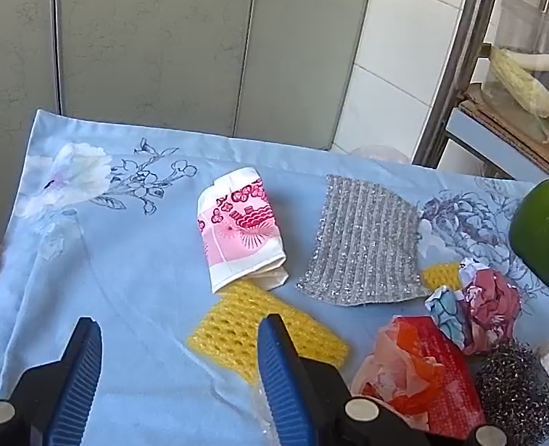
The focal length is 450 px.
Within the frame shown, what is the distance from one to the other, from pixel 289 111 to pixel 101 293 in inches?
35.72

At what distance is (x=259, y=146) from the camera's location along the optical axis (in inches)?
15.36

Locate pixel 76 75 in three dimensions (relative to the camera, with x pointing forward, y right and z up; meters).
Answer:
(0.671, -0.326, 0.252)

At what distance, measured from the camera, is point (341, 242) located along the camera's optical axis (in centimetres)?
32.2

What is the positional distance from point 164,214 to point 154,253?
0.121 feet

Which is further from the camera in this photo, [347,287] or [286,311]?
[347,287]

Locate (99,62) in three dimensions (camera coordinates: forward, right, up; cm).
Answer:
(68.5, -28.9, 27.7)

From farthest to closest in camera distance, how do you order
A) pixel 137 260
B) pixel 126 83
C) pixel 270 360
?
pixel 126 83 > pixel 137 260 > pixel 270 360

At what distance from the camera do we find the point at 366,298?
0.290 meters

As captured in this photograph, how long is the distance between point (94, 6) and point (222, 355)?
2.045ft

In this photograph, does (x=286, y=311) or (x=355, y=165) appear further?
(x=355, y=165)

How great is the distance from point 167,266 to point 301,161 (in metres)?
0.164

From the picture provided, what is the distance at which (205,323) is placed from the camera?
244 millimetres

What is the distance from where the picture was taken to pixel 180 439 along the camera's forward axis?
0.197 m

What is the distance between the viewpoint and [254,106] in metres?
0.997

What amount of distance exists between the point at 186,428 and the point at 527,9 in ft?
1.956

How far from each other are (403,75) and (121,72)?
68.0cm

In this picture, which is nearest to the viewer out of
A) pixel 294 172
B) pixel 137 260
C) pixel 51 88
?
pixel 137 260

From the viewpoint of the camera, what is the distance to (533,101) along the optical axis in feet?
1.763

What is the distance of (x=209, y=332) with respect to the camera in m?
0.240

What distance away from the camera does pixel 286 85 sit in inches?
40.35

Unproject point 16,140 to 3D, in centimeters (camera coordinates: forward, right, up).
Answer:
(66.4, -43.6, 14.4)
